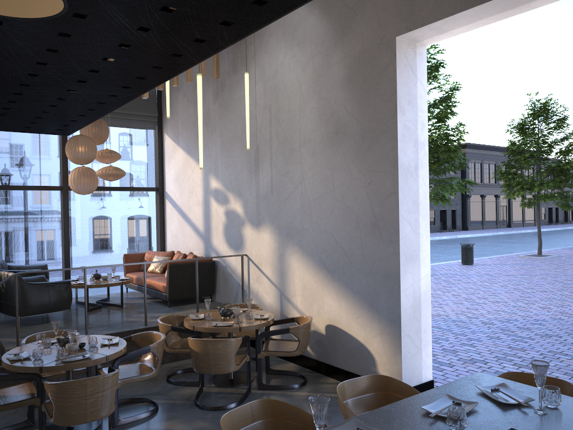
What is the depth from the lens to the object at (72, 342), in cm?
456.1
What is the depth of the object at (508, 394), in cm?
242.4
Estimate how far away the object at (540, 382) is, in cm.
225.8
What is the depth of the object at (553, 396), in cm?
232.5
